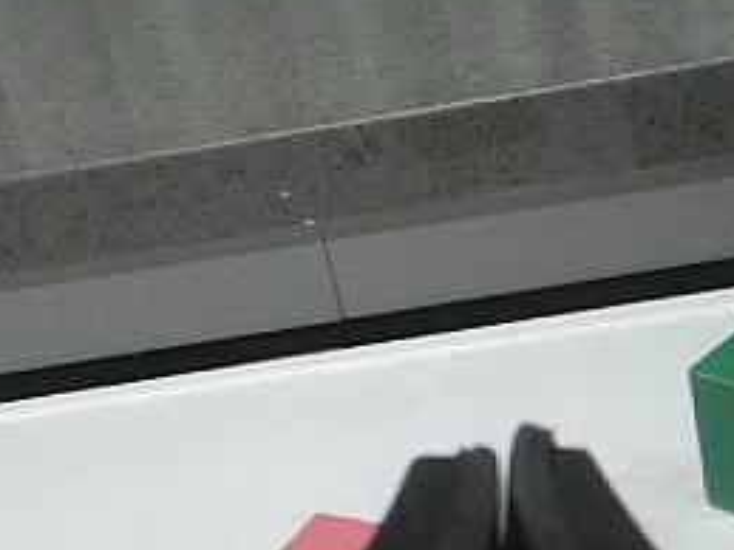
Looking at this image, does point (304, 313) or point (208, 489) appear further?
point (304, 313)

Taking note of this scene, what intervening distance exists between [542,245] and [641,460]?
0.408 feet

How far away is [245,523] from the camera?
483 millimetres

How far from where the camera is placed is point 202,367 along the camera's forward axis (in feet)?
1.968

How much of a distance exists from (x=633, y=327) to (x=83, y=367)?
0.235 m

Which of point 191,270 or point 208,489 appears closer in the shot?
point 208,489

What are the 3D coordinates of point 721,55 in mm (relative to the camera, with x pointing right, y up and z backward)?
(133, 83, -512)

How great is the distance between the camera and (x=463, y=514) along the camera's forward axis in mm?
107

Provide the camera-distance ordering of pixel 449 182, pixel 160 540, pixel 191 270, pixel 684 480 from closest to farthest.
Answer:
pixel 684 480
pixel 160 540
pixel 449 182
pixel 191 270

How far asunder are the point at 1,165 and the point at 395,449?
20.2 centimetres

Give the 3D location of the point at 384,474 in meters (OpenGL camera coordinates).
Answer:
(0.006, -0.069, -0.488)

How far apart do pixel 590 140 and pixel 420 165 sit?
67mm

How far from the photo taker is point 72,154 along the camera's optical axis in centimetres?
57.0

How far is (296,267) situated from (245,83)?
0.092 metres

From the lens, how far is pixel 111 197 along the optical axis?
0.555m

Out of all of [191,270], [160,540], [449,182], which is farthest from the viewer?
[191,270]

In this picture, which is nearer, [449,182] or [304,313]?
[449,182]

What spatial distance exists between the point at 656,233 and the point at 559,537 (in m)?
0.461

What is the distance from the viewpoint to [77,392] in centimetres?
59.7

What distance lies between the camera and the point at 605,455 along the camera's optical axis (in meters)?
0.467

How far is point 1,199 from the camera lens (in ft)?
1.837

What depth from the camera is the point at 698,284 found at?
0.558m

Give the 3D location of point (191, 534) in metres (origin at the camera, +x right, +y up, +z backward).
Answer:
(-0.059, -0.088, -0.484)
